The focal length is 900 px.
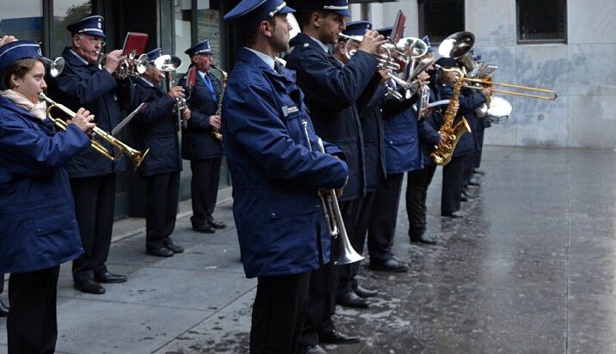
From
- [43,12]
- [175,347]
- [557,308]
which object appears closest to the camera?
[175,347]

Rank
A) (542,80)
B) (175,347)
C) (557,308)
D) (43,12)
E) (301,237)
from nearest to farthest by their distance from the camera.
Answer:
(301,237)
(175,347)
(557,308)
(43,12)
(542,80)

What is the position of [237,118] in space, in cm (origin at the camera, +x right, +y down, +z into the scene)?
(-33, -28, 419)

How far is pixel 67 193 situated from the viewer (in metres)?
4.69

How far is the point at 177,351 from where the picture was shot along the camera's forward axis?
5.48m

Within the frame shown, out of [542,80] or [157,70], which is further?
[542,80]

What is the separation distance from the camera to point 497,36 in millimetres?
22937

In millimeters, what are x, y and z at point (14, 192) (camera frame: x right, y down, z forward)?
(-1500, 82, 4493)

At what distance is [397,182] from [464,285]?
110 cm

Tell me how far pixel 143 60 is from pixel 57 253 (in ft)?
11.4

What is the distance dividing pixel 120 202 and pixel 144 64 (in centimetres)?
277

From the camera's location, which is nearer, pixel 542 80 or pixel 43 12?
pixel 43 12

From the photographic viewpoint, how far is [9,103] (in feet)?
14.6

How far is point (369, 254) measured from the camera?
26.5 feet

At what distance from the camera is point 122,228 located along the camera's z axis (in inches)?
377

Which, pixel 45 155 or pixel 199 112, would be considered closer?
pixel 45 155

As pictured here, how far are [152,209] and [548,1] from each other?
1687cm

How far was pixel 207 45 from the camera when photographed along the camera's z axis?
9317 millimetres

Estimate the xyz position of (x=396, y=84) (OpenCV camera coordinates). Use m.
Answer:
(0.73, -0.77, 7.56)

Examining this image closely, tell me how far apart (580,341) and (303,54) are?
8.49 ft

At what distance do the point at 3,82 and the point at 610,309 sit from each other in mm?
4576

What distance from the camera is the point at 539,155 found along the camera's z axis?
20.7m

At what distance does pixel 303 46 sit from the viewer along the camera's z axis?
16.9ft
